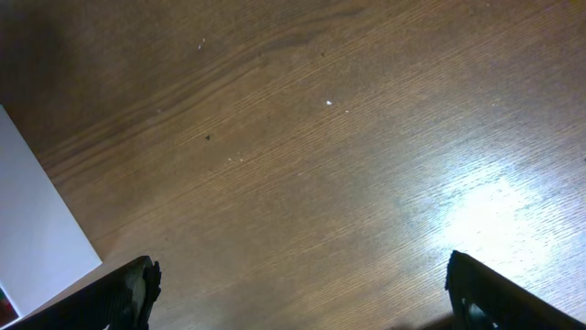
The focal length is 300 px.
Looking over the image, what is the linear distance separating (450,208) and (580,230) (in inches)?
5.04

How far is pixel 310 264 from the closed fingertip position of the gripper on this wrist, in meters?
0.224

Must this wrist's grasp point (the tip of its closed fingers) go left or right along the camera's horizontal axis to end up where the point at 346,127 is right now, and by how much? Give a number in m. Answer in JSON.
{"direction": "right", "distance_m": 0.054}

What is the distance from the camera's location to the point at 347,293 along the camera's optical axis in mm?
309

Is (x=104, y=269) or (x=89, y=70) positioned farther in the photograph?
(x=104, y=269)

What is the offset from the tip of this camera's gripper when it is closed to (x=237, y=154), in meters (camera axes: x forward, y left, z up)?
(0.199, 0.052, 0.044)

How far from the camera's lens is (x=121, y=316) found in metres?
0.081

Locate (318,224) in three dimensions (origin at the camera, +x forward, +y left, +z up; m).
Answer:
(0.300, -0.028, -0.061)

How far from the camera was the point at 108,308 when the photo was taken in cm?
7.4

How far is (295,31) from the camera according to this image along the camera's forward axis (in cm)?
27.6

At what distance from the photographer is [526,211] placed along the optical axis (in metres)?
0.289

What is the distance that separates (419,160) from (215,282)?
0.243 m

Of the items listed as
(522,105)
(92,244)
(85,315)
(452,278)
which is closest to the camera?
(85,315)

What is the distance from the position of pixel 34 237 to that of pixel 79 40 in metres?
0.189

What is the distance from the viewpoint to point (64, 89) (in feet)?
0.964

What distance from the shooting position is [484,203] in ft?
0.950

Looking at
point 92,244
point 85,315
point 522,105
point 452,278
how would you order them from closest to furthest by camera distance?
point 85,315
point 452,278
point 522,105
point 92,244

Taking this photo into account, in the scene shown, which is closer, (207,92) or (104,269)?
(207,92)

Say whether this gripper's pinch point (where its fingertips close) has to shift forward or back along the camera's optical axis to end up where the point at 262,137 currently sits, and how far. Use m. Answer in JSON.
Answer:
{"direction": "forward", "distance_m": 0.196}

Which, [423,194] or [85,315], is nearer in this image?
[85,315]

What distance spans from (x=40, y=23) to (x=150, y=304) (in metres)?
0.330

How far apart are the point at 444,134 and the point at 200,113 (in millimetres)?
236

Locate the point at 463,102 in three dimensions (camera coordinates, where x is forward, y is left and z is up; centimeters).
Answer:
(27.8, -16.3, 5.8)

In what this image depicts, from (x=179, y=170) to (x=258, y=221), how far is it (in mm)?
95

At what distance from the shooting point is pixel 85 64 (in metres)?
0.290

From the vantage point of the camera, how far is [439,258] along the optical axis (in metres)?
0.299

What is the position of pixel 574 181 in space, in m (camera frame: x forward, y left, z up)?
(0.283, -0.273, -0.017)
